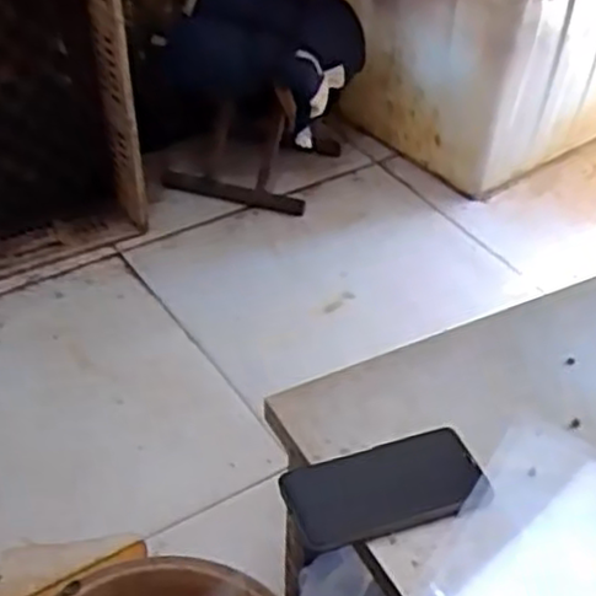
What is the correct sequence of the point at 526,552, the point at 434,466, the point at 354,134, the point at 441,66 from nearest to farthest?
1. the point at 526,552
2. the point at 434,466
3. the point at 441,66
4. the point at 354,134

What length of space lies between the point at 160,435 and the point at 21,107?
58.9 centimetres

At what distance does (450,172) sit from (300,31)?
0.443m

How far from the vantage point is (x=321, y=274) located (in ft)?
4.962

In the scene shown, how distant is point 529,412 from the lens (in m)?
0.696

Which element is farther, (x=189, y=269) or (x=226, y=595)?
(x=189, y=269)

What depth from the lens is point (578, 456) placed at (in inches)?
26.42

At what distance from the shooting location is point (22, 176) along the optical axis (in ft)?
4.823

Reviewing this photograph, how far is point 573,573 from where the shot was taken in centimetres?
57.5

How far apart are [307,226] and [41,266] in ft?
1.596

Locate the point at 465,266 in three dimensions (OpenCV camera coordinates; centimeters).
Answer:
(30.5, -5.4, 155.3)

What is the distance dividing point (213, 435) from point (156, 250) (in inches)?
18.20

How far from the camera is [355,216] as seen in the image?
5.357ft

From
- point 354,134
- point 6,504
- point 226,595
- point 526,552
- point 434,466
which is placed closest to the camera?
point 526,552

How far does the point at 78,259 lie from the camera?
150.1 centimetres

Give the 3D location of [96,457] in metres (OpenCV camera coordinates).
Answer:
(-0.294, 0.233, 1.198)

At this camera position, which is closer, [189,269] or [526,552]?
[526,552]

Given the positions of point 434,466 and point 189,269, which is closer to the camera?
point 434,466

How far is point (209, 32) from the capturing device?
4.874 feet

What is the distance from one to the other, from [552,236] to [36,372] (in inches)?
40.28

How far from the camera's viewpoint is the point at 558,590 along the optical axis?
562mm

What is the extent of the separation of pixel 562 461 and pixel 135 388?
2.508ft

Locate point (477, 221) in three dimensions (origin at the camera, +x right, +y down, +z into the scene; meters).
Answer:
(0.357, -0.146, 1.704)
